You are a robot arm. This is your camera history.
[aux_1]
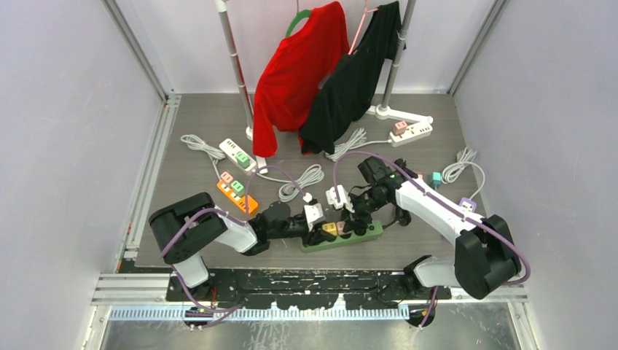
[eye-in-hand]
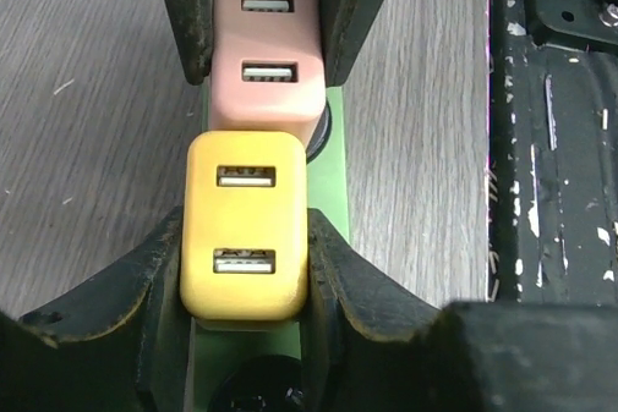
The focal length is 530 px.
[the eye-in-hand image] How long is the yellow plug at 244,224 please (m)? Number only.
0.04
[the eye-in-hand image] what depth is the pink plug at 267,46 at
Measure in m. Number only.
0.12
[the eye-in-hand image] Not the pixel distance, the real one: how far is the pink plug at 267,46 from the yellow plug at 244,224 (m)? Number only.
0.04
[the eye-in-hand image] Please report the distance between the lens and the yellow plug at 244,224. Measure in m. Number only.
0.11
